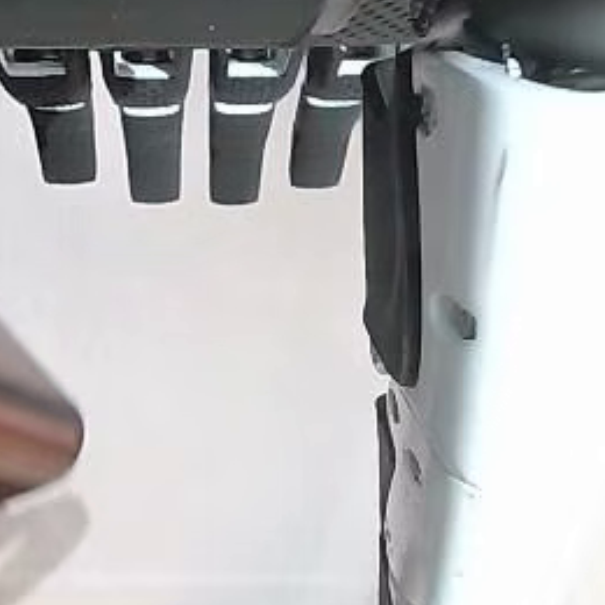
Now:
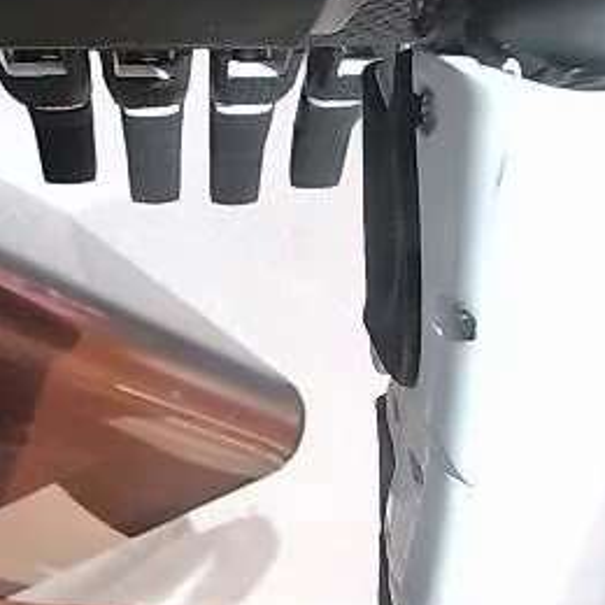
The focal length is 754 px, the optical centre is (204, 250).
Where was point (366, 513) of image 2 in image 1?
[174, 496]
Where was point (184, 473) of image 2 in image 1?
out of view
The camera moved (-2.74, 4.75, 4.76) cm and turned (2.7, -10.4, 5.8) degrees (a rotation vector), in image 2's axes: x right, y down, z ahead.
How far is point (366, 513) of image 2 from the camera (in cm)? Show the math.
Same point in image 1: (174, 496)
Lens distortion: small
With the camera's turn undone = (174, 496) rotated by (-2.7, 10.4, -5.8) degrees = (340, 534)
Parallax in x = 340 - 366 = -26 px
Pixels from centre = 340 - 204 = 136 px
Depth = (focal length * move right - pixels from centre * move ahead) / parallax = (754 * (-2.74) - 136 * 4.76) / (-26) = (-2065.96 - 647.36) / (-26) = -2713.32 / (-26) = 104.4 cm
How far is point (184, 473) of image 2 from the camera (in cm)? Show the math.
Same point in image 1: out of view, so can't triangulate
Depth ≈ 38.9 cm
